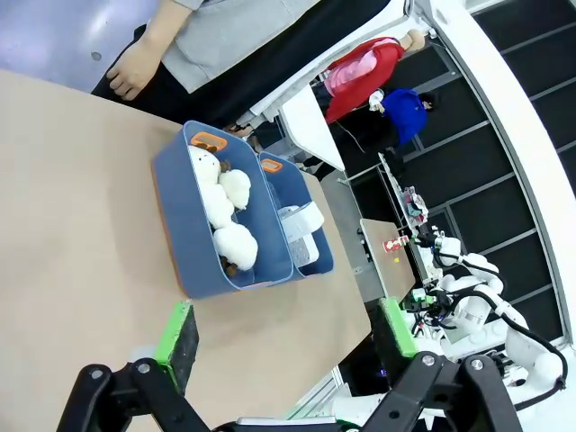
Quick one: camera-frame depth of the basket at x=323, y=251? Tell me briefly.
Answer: 77.1 centimeters, roughly.
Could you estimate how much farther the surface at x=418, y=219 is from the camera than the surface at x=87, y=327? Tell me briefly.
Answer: 401.4 centimeters.
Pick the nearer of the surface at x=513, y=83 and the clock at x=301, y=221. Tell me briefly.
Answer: The clock at x=301, y=221, it seems.
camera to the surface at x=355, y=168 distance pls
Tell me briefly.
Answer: That's 511.3 centimeters.
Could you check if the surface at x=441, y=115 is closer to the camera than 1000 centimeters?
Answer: yes
